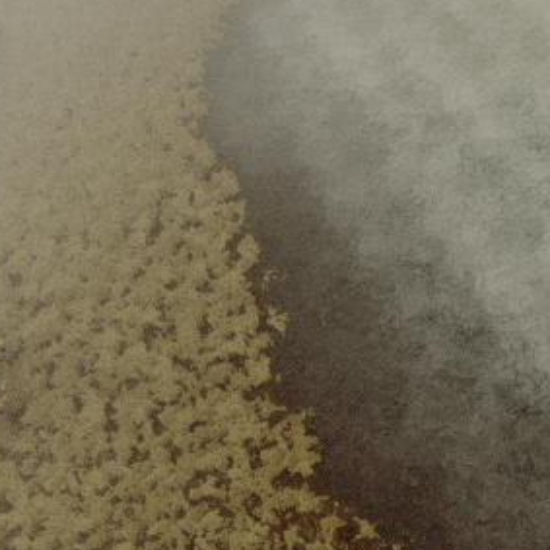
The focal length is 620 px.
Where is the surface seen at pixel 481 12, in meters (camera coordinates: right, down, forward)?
(7.33, -9.37, 20.24)

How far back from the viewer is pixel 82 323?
616 inches

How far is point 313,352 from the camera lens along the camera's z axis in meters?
13.8

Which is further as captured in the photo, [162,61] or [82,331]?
[162,61]

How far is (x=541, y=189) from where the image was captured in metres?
14.7

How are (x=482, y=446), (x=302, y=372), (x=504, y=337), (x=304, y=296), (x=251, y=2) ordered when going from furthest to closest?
(x=251, y=2)
(x=304, y=296)
(x=302, y=372)
(x=504, y=337)
(x=482, y=446)

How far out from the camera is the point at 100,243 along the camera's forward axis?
18092mm

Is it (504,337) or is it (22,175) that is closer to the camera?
(504,337)

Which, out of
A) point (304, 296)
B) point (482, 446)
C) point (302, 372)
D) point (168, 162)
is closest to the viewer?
point (482, 446)

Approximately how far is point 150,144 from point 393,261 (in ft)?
28.9

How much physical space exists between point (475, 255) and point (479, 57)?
8268mm

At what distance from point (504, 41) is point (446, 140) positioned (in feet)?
17.3

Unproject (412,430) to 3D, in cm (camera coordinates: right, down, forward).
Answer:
(269, 287, 1214)

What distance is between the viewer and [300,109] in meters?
19.4

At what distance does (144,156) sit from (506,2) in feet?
44.7

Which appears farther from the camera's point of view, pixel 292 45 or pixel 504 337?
pixel 292 45

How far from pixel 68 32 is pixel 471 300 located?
2146 cm

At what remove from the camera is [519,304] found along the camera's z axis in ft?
42.5

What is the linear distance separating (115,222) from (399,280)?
8291 mm

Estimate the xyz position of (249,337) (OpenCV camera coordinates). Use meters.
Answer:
(-0.45, 1.28, 14.62)

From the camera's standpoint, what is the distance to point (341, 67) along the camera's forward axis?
20.3 metres

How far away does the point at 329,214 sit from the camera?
637 inches

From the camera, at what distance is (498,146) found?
52.3ft
